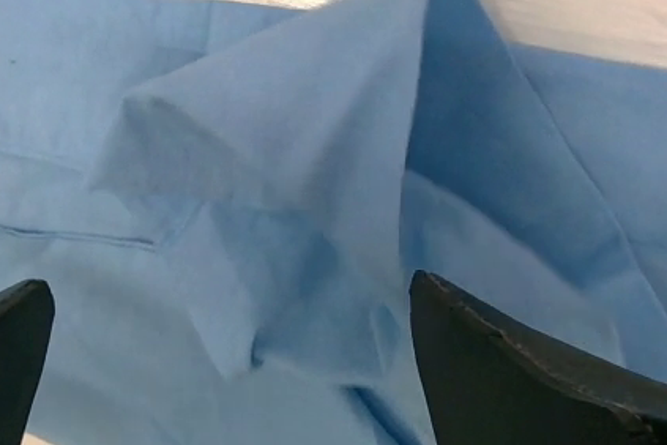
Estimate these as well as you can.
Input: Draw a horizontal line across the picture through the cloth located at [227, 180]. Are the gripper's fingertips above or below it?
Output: Below
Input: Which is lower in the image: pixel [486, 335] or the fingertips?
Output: Pixel [486, 335]
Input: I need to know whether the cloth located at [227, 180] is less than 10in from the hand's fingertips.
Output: Yes
